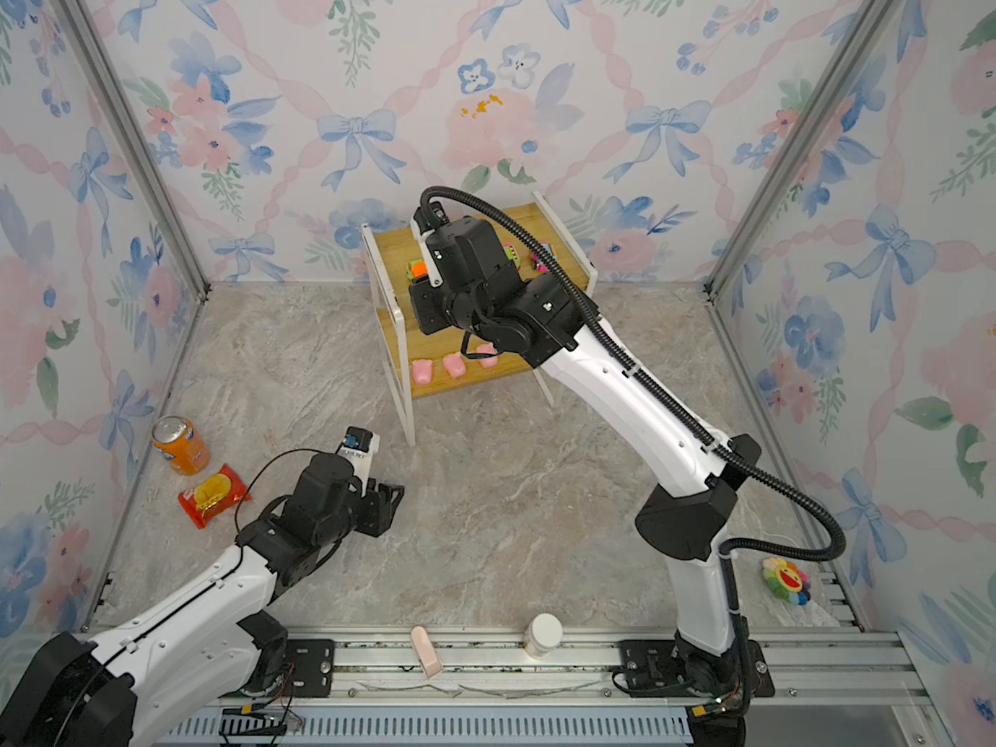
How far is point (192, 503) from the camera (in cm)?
88.8
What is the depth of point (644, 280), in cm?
126.0
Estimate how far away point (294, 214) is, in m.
1.113
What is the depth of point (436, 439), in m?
0.988
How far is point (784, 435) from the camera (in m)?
1.047
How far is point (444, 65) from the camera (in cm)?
89.0
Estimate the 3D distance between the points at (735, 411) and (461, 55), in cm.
81.5
